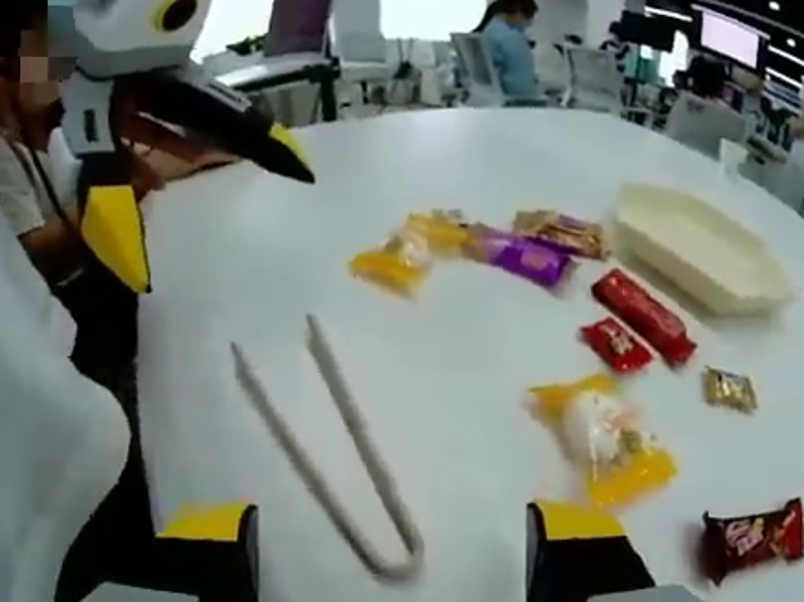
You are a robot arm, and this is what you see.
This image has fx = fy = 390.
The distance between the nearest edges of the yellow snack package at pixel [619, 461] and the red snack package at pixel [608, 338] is 0.6 inches.
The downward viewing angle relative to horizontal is 38 deg.
